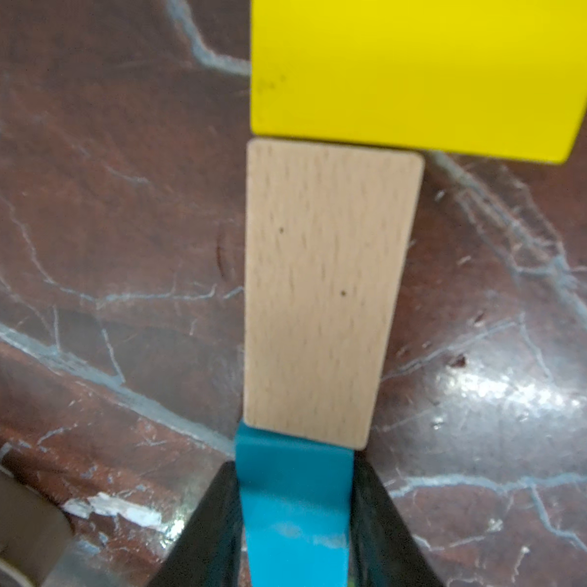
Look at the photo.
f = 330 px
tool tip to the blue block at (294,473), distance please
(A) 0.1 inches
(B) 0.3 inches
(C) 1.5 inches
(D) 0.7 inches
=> D
